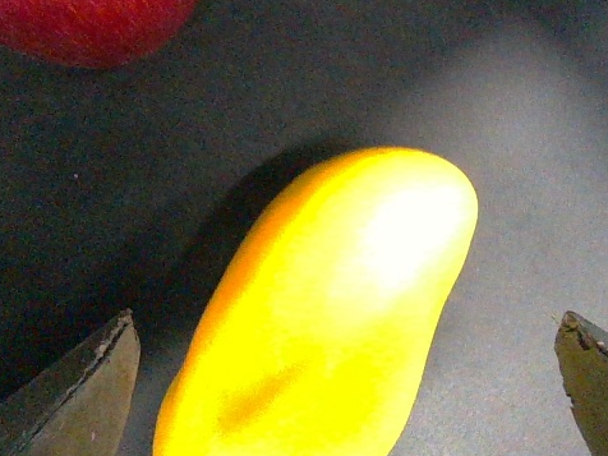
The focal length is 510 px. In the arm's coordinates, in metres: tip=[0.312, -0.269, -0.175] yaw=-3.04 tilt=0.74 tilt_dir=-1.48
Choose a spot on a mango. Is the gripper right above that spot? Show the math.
Mango: at (290, 396)
Spot straight below the gripper: (326, 324)
Error right in the image ≈ -0.008 m
Error up in the image ≈ -0.016 m
Image right, in the arm's axes = (cos(yaw), sin(yaw)) = (cos(-3.04), sin(-3.04)) = (-0.995, -0.101)
Image up, in the arm's axes = (-sin(yaw), cos(yaw)) = (0.101, -0.995)
Move = error right × image right + error up × image up = -0.008 × (-0.995, -0.101) + (-0.016) × (0.101, -0.995) = (0.006, 0.017) m
Goal = tip + move = (0.312, -0.269) + (0.006, 0.017) = (0.318, -0.252) m
Distance to move = √(0.006² + 0.017²) = 0.018 m
Lined up (within 0.02 m)? 0.018 < 0.02, so yes
